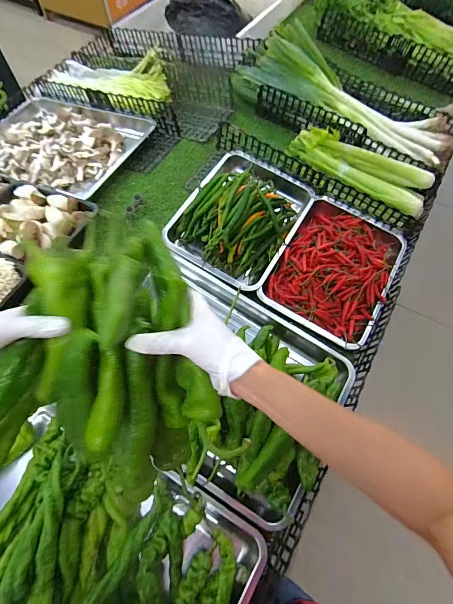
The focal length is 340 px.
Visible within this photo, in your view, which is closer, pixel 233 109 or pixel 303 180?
pixel 303 180

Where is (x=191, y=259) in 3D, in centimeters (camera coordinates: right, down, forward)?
(-8.6, -10.4, 83.7)

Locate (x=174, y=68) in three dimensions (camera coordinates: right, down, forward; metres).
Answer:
(-0.165, -0.736, 1.069)

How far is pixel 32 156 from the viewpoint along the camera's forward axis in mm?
973

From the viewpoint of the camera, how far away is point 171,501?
0.634 meters

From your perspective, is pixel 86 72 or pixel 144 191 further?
pixel 86 72

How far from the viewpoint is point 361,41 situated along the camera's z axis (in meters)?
1.127

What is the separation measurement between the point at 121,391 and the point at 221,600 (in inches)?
19.36

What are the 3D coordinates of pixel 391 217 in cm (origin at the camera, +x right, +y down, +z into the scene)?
(42.5, -21.7, 87.6)

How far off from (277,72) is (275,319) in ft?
2.382

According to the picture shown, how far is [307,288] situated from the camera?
804mm

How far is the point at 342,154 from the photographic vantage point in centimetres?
96.9

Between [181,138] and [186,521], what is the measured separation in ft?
3.211

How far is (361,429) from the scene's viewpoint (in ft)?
1.089

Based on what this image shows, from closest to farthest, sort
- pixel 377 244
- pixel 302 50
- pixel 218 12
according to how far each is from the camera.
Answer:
pixel 377 244, pixel 302 50, pixel 218 12

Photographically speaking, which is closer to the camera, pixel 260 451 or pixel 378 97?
pixel 260 451

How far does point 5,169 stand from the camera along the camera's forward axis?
42.03 inches

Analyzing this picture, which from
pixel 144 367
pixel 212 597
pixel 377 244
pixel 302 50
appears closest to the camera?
pixel 144 367

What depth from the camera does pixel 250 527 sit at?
0.623 metres

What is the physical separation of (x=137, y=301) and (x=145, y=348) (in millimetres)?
53

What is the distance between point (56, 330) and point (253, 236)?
0.596 metres

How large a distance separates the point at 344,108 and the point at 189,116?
46.8 cm

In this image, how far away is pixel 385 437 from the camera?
1.067 ft
